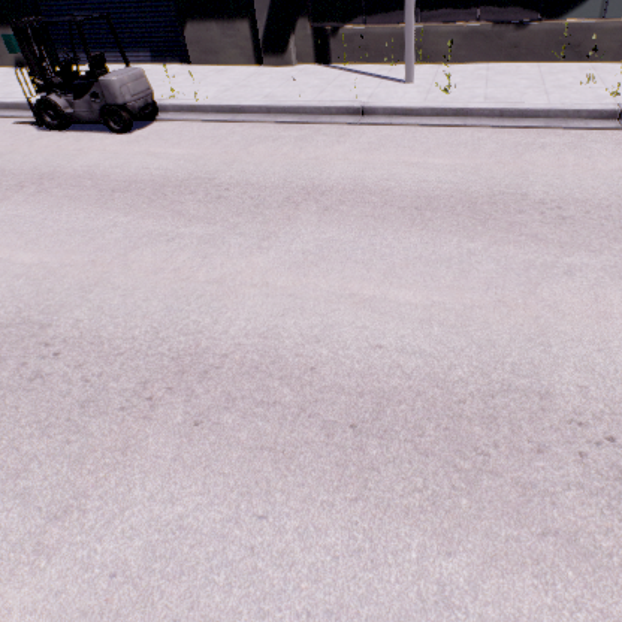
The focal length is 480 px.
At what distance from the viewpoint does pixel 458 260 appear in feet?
18.0

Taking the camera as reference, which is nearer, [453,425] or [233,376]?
[453,425]

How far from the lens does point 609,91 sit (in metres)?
8.61

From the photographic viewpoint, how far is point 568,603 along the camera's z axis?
9.14ft

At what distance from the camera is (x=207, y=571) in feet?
10.6

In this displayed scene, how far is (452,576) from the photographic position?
2990 millimetres

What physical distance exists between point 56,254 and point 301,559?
5.26m

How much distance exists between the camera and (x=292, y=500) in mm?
3515

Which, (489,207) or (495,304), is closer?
(495,304)

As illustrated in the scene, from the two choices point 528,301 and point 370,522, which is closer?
point 370,522

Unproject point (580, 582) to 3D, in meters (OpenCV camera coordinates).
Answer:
(1.61, 1.59, 2.85)

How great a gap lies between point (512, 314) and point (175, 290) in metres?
3.70

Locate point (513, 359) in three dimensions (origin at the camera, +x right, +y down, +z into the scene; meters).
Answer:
(1.84, 0.43, 4.22)

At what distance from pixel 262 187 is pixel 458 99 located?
498 centimetres

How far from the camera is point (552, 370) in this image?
407 centimetres

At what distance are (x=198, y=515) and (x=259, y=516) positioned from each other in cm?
43

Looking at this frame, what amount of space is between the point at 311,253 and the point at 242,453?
2818 millimetres

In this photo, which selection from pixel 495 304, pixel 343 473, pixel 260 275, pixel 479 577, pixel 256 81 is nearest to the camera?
pixel 479 577

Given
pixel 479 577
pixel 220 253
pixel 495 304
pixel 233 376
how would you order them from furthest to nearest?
pixel 220 253 → pixel 495 304 → pixel 233 376 → pixel 479 577

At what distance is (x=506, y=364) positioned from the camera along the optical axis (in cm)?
419

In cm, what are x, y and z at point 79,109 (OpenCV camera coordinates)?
(-491, -435, 1041)

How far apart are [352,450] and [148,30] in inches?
603

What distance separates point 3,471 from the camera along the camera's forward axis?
404 centimetres
